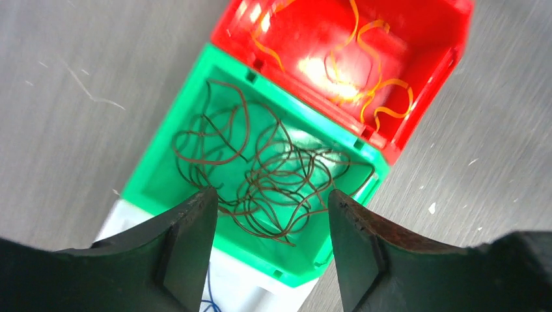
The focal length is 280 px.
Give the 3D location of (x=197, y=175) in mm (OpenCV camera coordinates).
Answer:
(-73, 16, 262)

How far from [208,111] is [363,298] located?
206 millimetres

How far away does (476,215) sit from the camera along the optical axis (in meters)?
0.306

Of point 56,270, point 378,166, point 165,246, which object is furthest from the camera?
point 378,166

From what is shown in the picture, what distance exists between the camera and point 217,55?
181 mm

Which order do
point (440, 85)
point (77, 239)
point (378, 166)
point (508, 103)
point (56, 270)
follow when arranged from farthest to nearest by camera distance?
point (508, 103), point (77, 239), point (440, 85), point (378, 166), point (56, 270)

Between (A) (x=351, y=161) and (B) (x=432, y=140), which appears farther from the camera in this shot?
(B) (x=432, y=140)

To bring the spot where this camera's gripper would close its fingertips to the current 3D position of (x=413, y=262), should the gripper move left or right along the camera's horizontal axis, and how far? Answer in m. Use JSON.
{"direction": "right", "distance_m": 0.030}

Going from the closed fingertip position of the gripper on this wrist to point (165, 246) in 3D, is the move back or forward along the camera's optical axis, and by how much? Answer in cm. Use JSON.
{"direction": "back", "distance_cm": 7.0}

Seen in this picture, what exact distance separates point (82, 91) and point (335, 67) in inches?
9.09

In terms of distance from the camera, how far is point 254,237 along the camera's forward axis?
24.1cm

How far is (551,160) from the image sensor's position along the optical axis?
0.997 feet

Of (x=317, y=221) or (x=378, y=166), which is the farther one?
(x=317, y=221)

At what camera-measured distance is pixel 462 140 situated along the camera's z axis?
29.1 cm

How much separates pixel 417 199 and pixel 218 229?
0.691ft

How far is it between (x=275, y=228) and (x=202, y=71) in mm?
167

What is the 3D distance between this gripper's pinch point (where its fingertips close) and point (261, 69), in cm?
8.4

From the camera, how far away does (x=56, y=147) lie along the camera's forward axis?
254mm

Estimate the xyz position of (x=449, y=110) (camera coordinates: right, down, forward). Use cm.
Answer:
(17.7, -4.8, 28.5)

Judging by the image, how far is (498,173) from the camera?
0.987 feet

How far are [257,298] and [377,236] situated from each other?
9.93 inches

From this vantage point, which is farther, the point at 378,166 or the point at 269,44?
the point at 269,44

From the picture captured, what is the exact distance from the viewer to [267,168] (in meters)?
0.271

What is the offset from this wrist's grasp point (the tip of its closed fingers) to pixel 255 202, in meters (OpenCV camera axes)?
(-0.017, 0.025, 0.122)

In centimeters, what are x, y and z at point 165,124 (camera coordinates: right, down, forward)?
(-7.3, -2.2, 18.5)

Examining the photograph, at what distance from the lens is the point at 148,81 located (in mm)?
253

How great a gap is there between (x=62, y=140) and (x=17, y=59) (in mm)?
75
